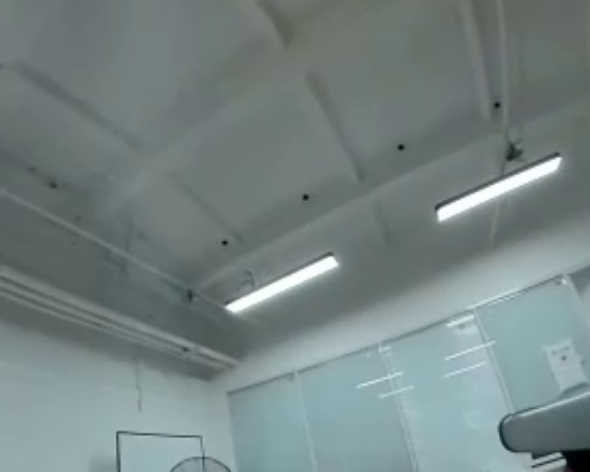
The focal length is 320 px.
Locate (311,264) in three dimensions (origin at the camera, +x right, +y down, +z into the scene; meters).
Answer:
(0.144, 0.241, 2.915)

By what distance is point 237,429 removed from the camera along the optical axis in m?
3.610

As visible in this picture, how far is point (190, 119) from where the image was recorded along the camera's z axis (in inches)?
99.07

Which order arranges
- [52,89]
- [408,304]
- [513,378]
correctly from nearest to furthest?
[52,89]
[513,378]
[408,304]

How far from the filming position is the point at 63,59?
6.248 ft

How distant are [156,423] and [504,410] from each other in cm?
361.1

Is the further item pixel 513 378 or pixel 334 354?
pixel 334 354

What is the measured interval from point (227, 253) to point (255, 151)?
1.270 meters

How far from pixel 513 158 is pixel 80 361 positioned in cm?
403.2

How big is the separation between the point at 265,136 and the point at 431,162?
154.7cm

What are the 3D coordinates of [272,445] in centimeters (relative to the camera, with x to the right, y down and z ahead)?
(-20.7, 246.1, 331.7)

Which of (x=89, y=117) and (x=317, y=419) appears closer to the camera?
(x=89, y=117)

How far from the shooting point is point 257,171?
3.150m

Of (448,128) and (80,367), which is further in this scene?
(448,128)

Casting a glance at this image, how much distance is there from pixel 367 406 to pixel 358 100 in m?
2.959

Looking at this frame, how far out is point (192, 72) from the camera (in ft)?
7.660

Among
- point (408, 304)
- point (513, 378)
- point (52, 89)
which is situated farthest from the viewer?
point (408, 304)

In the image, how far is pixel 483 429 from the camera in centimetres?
261.4

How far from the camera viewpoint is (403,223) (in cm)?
395.5

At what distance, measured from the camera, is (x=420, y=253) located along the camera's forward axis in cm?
390.4

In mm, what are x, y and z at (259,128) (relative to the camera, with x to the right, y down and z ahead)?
(-282, -920, 2846)

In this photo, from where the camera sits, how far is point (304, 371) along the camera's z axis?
3.687 meters

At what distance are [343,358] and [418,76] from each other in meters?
2.902
